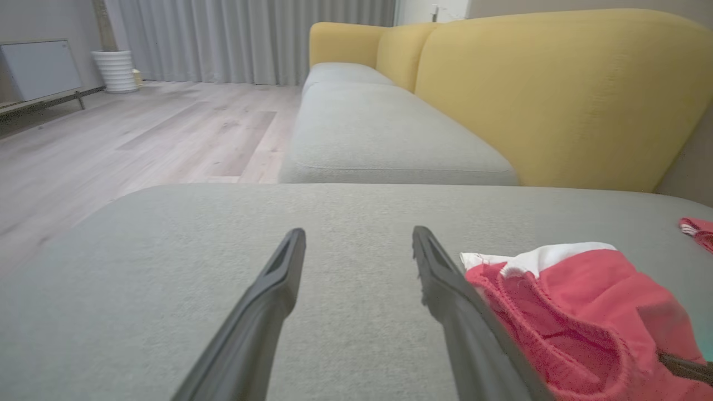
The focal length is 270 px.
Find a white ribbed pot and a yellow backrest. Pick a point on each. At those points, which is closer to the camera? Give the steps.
White ribbed pot: pixel (115, 70), depth ≈ 246.3 cm
Yellow backrest: pixel (557, 95), depth ≈ 58.2 cm
Depths: 58.2 < 246.3
Closer: yellow backrest
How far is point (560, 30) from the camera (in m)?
0.597
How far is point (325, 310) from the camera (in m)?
0.216
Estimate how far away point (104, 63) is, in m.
2.416
